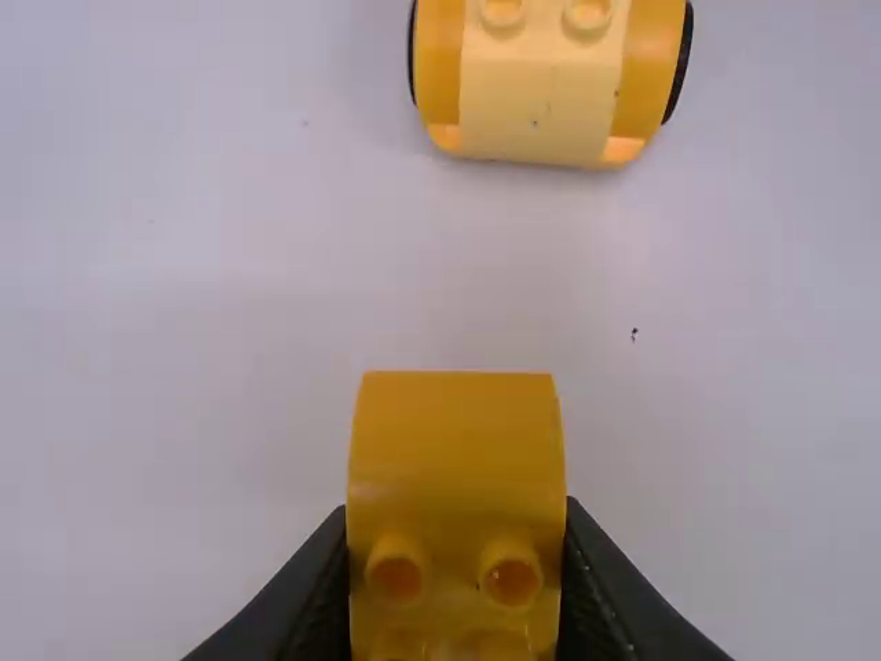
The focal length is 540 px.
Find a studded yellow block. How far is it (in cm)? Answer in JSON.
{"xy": [457, 503], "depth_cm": 7.7}
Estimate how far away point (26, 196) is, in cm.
16.8
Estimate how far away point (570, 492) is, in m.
0.157
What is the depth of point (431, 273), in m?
0.153
